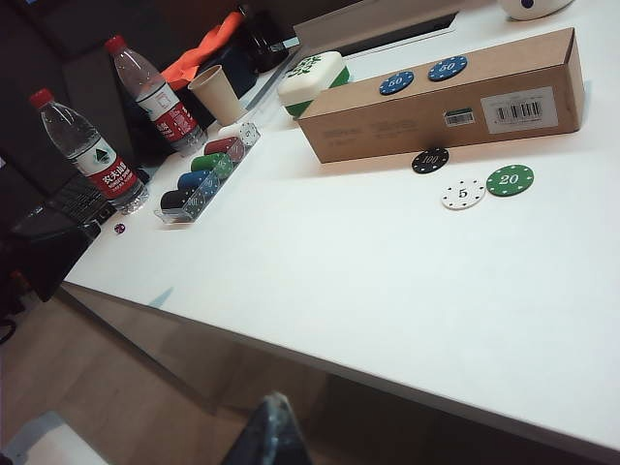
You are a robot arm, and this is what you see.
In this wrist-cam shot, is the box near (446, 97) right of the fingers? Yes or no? Yes
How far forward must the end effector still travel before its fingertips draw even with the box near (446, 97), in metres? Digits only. 0.370
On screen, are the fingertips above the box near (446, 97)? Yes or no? No
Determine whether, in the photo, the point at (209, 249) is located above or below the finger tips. Above
